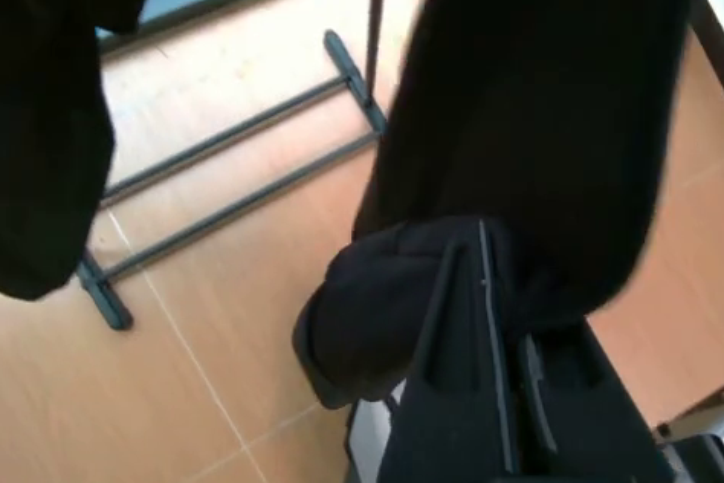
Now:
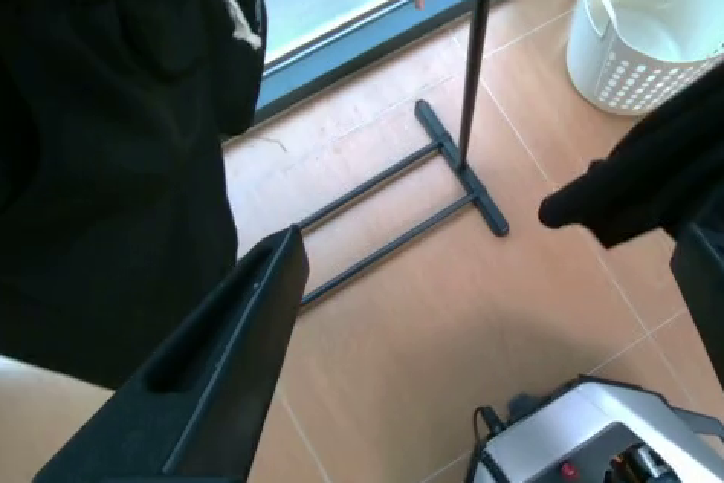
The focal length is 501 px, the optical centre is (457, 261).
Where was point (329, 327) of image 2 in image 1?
[225, 255]
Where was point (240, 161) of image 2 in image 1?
[130, 74]
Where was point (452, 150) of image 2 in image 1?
[360, 85]
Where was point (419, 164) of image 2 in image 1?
[325, 96]
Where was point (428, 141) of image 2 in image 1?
[336, 74]
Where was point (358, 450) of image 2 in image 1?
[252, 375]
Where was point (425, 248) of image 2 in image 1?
[328, 181]
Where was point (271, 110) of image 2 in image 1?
[166, 22]
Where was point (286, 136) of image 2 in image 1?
[183, 53]
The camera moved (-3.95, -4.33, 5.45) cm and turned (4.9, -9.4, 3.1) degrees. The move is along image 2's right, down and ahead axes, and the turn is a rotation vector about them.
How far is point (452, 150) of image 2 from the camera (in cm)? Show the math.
Same point in image 1: (360, 85)
Lens distortion: small
Without the rotation = (360, 85) rotated by (-4.9, 9.4, -3.1) degrees = (437, 138)
Parallax in x = 437 - 452 = -15 px
Pixels from centre = 437 - 457 = -20 px
Depth = (focal length * move right - pixels from centre * move ahead) / parallax = (501 * (-3.95) - (-20) * 5.45) / (-15) = (-1978.95 - (-109)) / (-15) = -1869.95 / (-15) = 124.7 cm
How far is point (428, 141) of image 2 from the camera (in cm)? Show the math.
Same point in image 1: (336, 74)
Lens distortion: small
Without the rotation = (336, 74) rotated by (-4.9, 9.4, -3.1) degrees = (414, 130)
Parallax in x = 414 - 428 = -14 px
Pixels from centre = 414 - 457 = -43 px
Depth = (focal length * move right - pixels from centre * move ahead) / parallax = (501 * (-3.95) - (-43) * 5.45) / (-14) = (-1978.95 - (-234.35)) / (-14) = -1744.6 / (-14) = 124.6 cm
